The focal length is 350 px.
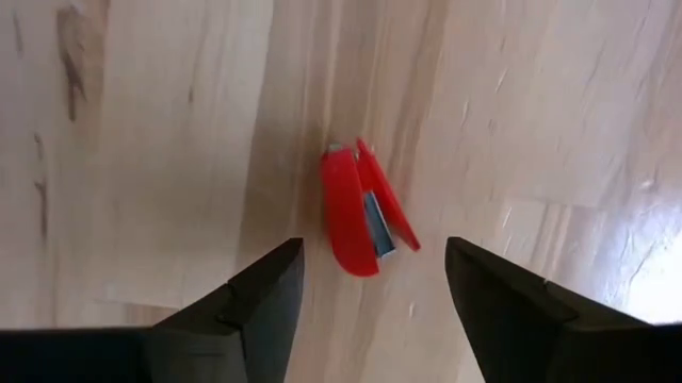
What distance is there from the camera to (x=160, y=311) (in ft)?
0.371

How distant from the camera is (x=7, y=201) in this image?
10.1cm

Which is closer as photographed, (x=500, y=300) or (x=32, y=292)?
(x=500, y=300)

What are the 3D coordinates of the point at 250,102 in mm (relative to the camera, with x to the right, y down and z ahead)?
(-30, -28, 107)

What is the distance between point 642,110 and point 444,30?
8.2 cm

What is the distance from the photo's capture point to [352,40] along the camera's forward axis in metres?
0.108

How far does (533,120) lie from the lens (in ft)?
0.399

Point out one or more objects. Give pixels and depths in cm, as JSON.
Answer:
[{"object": "red stapler", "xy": [364, 214], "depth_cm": 10.4}]

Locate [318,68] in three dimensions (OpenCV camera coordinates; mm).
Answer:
(-10, -39, 108)

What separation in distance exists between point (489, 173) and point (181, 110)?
0.341 feet

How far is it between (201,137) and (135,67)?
1.06 inches

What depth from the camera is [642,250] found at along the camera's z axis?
0.137m

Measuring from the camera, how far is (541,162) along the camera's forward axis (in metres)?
0.125

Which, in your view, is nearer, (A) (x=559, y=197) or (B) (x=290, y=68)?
(B) (x=290, y=68)

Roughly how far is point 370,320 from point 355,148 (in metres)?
0.062

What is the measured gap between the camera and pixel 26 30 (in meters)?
0.095

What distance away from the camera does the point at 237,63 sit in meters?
0.105

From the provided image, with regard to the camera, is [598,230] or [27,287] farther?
[598,230]
